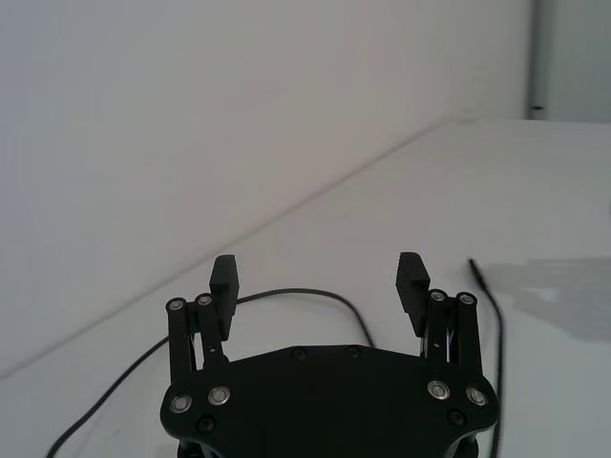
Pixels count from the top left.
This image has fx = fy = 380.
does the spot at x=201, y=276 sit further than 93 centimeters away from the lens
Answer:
Nope
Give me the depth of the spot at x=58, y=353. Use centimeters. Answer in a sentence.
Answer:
The z-distance from the camera to the spot at x=58, y=353 is 39.4 centimeters.
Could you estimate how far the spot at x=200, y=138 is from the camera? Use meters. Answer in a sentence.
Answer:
The spot at x=200, y=138 lies at roughly 0.437 meters from the camera.
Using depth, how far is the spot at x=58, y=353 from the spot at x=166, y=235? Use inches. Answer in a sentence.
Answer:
The distance separating the spot at x=58, y=353 and the spot at x=166, y=235 is roughly 6.5 inches.
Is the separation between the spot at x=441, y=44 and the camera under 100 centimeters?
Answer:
Yep
